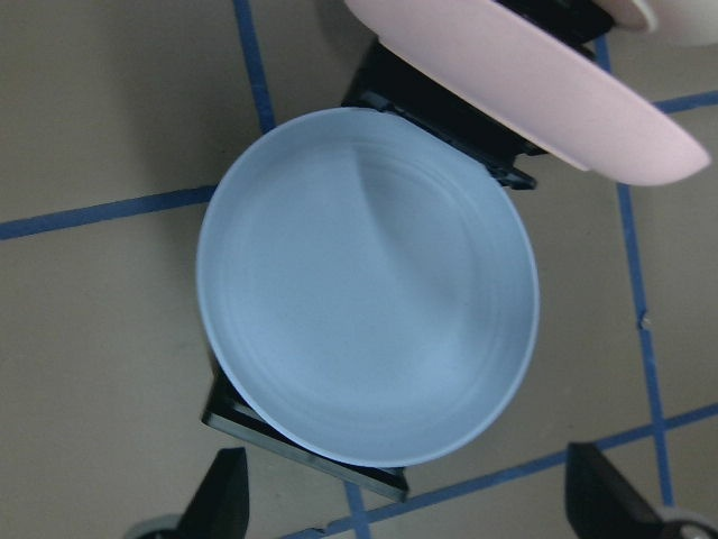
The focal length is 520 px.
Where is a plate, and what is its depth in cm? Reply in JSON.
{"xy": [367, 285], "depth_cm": 32.5}
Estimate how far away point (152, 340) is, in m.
0.323
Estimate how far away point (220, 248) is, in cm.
27.9
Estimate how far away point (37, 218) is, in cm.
30.4
